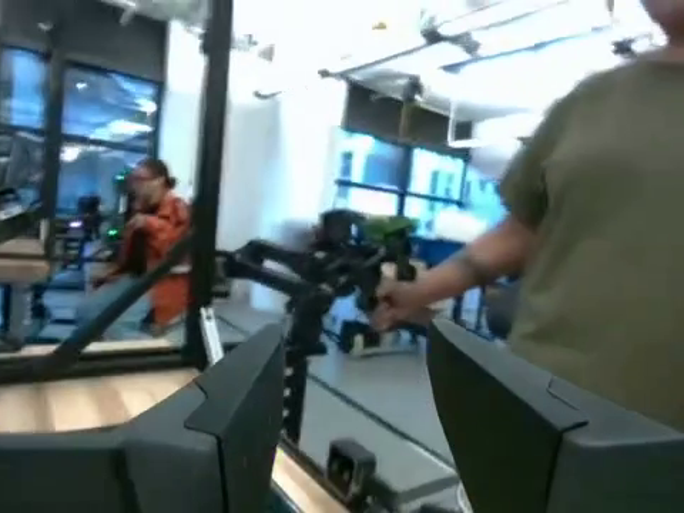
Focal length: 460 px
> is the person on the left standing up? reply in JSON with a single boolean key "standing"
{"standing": false}
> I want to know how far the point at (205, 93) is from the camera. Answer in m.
0.75 metres.
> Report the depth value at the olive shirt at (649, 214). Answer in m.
0.51 metres.
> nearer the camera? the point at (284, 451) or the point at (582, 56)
The point at (284, 451).
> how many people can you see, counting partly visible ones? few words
Two people
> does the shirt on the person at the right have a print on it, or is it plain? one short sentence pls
It looks plain, with no visible print.
